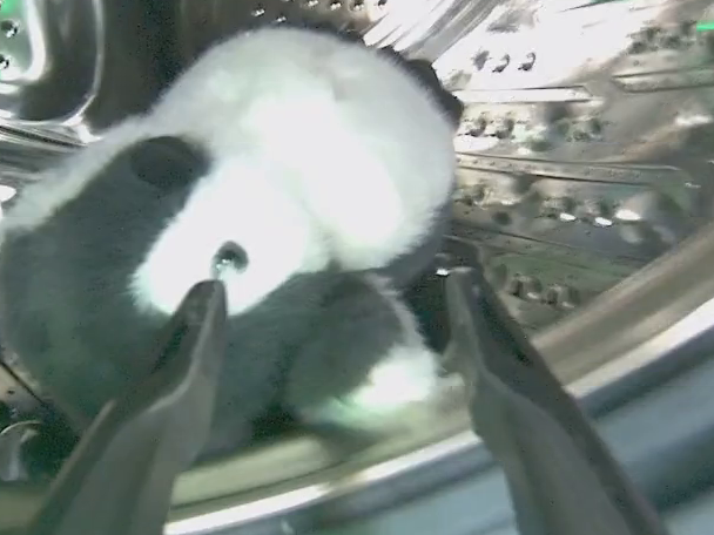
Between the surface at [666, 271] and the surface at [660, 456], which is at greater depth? surface at [666, 271]
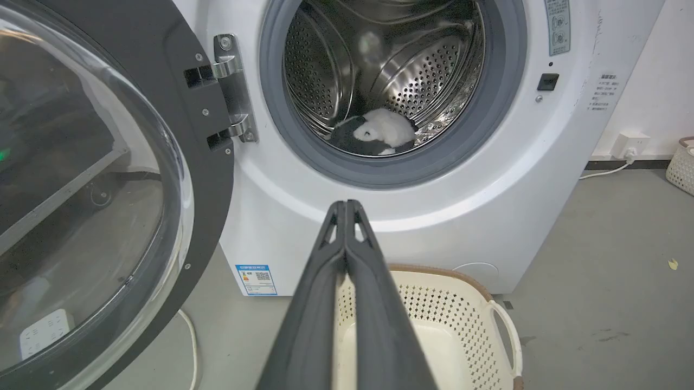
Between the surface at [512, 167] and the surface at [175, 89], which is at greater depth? surface at [512, 167]
